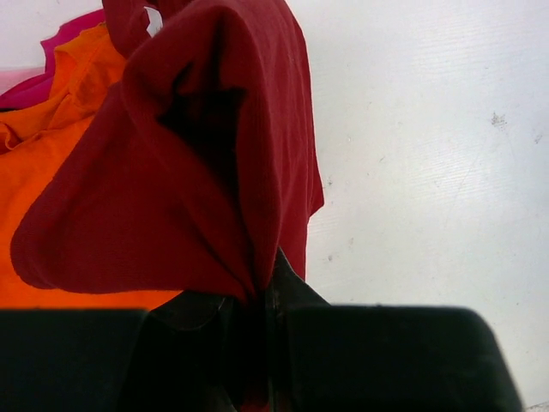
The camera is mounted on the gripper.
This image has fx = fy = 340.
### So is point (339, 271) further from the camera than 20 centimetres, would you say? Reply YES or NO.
YES

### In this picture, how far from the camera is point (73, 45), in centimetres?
25.1 centimetres

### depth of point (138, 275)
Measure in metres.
0.111 metres

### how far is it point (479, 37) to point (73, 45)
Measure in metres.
0.364 metres

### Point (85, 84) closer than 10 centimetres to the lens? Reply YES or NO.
NO

